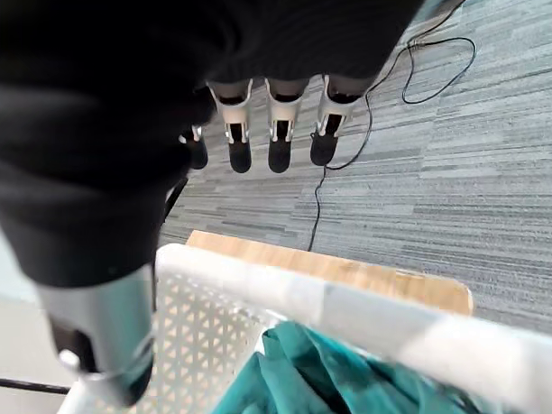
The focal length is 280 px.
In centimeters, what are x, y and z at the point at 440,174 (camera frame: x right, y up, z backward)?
(56.2, 11.0, -98.2)

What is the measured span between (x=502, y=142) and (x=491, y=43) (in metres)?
0.479

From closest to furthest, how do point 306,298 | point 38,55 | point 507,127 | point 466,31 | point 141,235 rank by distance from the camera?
point 38,55 < point 141,235 < point 306,298 < point 507,127 < point 466,31

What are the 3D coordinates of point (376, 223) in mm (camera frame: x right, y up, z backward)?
(368, -61, -1035)

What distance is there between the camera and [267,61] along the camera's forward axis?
0.075 metres

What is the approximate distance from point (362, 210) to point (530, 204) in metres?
0.484

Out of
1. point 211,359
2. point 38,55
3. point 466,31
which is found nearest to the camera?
point 38,55

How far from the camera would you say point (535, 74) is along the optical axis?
3.113ft

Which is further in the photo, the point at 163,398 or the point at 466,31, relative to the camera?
the point at 466,31

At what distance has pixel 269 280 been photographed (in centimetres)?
14.6

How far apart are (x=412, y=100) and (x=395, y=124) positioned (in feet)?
0.396

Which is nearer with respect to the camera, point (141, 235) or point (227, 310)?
point (141, 235)

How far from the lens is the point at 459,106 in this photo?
1067mm

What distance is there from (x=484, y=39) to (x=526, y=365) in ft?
4.812

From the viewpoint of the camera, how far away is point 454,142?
39.77 inches

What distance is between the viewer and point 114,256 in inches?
2.35

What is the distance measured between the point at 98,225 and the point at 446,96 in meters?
1.347

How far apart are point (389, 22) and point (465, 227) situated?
0.954 metres

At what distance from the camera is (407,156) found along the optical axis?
109.9cm

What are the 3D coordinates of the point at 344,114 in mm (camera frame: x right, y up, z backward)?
(34, 46, -143)

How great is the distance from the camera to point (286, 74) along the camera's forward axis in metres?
0.081

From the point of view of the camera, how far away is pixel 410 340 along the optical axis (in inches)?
4.14

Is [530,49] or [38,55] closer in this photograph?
[38,55]
